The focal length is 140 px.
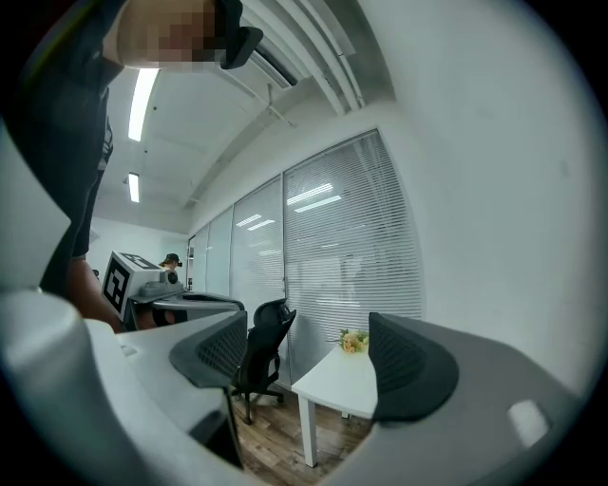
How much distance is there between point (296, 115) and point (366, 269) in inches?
90.47

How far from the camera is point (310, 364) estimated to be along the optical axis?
3.579 ft

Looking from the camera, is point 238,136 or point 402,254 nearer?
point 402,254

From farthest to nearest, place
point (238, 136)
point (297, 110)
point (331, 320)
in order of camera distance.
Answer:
1. point (238, 136)
2. point (297, 110)
3. point (331, 320)

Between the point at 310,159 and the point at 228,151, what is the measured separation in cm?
218.4

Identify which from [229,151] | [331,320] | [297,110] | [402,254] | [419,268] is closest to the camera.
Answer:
[419,268]

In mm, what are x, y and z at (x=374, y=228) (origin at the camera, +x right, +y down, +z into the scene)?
(523, -101, 1001)

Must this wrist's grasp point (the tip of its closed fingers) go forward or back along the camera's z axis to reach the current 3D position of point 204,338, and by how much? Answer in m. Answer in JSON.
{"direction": "back", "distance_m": 0.060}

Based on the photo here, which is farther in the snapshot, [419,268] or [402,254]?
[402,254]

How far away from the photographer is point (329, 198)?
49.42 inches

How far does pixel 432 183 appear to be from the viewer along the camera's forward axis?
77.1 centimetres

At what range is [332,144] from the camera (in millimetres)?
1305

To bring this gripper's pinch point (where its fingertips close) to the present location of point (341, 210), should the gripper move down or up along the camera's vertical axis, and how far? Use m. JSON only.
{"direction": "up", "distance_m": 0.320}

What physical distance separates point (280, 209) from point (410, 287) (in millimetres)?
1410

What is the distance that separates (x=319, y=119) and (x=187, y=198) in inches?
169.37

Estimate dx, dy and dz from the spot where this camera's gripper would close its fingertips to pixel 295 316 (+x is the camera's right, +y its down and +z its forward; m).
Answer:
(-0.071, 0.650, 1.153)

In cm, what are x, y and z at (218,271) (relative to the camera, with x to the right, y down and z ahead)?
(-152.7, 51.8, 230.0)

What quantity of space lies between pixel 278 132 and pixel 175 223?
4372 mm

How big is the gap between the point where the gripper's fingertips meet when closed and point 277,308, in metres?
0.995

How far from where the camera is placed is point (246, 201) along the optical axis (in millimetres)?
2054

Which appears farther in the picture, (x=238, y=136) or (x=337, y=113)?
(x=238, y=136)

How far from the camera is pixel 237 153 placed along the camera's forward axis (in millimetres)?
2588

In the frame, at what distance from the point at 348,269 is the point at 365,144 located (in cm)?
113.4

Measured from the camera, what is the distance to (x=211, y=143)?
7.174ft

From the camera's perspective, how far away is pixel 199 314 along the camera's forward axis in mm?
122

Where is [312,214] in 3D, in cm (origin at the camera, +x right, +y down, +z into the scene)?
(7.4, -26.3, 133.8)

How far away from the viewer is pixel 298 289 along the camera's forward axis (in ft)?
4.239
